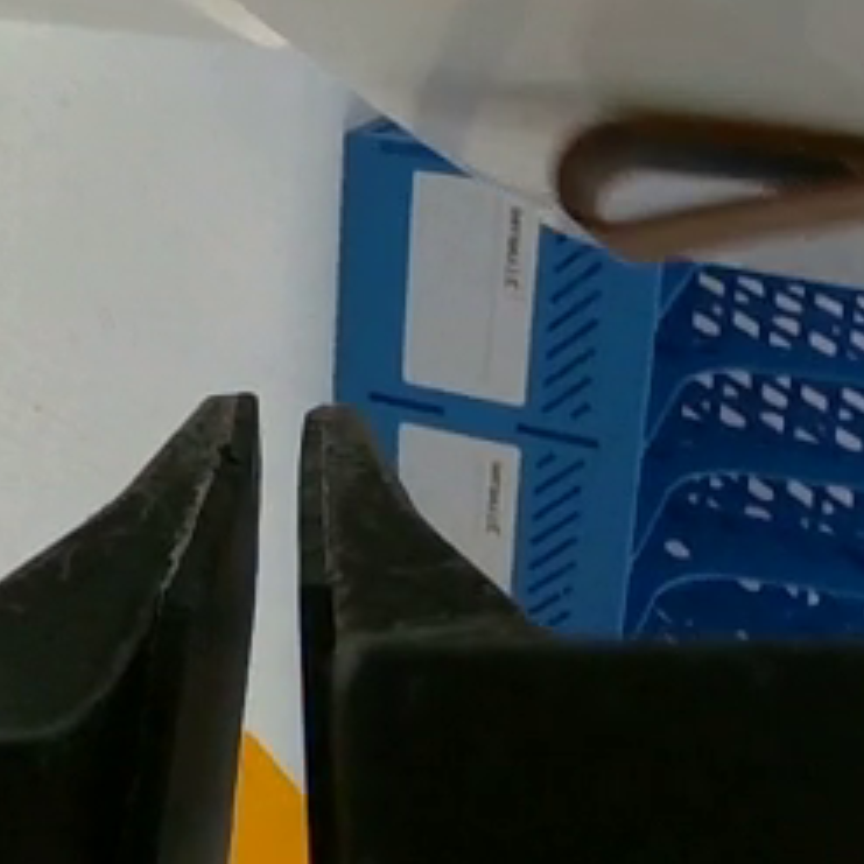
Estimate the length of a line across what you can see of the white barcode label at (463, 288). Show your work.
Physical span ≈ 5.0 cm
Endpoints: (406, 285), (532, 293)
Span in the image = √((532 − 406)² + (293 − 285)²) = 126 px
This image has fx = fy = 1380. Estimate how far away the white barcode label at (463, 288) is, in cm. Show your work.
Depth = focal length × physical span / span in the image = 1380 × 5.0 / 126 = 54.8 cm
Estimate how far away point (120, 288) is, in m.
0.406
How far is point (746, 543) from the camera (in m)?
0.712
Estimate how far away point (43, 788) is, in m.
0.047
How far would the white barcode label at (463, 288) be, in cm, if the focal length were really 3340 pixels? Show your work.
Depth = focal length × physical span / span in the image = 3340 × 5.0 / 126 = 132.5 cm
